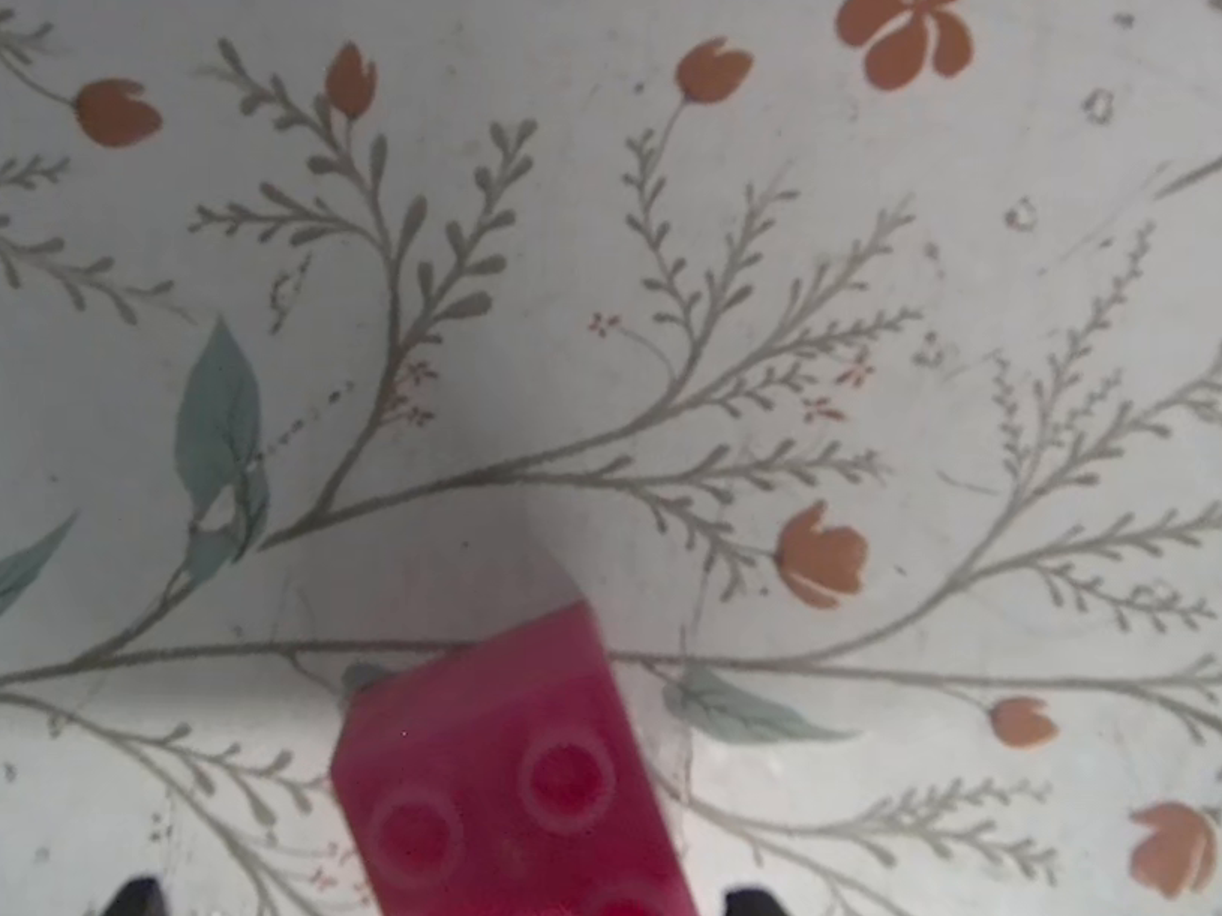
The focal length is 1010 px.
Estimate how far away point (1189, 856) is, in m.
0.124
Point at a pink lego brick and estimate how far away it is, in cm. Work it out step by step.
Position in the image: (491, 772)
Endpoints: (369, 875), (646, 776)
Apparent span = √((646 − 369)² + (875 − 776)²) = 294 px
True span ≈ 2.9 cm
Depth = focal length × true span ÷ apparent span = 1010 × 2.9 ÷ 294 = 10.0 cm
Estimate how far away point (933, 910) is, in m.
0.125
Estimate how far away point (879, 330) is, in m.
0.119
